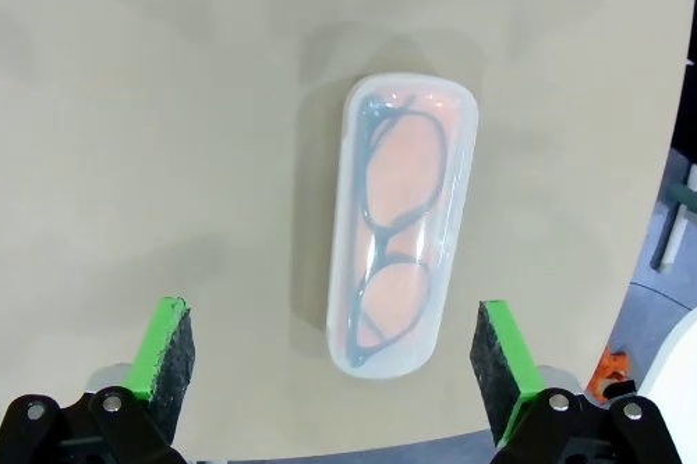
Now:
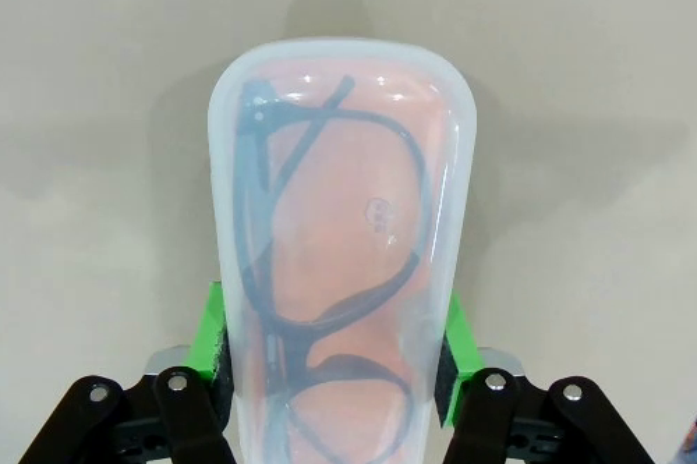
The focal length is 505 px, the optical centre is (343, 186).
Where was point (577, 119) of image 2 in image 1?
[518, 120]
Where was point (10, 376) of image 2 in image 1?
[70, 328]
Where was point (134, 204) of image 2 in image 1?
[223, 172]
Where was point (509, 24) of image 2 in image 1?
[481, 61]
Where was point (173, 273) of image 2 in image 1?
[244, 224]
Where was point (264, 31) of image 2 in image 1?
[333, 57]
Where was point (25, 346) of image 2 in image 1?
[95, 296]
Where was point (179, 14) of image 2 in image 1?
[276, 40]
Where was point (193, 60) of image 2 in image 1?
[282, 72]
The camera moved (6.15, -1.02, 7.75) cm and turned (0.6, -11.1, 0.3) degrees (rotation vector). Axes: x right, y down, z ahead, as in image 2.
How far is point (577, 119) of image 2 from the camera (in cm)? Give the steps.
In image 1: (518, 120)
Lens distortion: too large to triangulate
Depth ≈ 15.5 cm
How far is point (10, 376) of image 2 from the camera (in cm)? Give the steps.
In image 1: (70, 328)
Lens distortion: too large to triangulate
Depth ≈ 20.1 cm
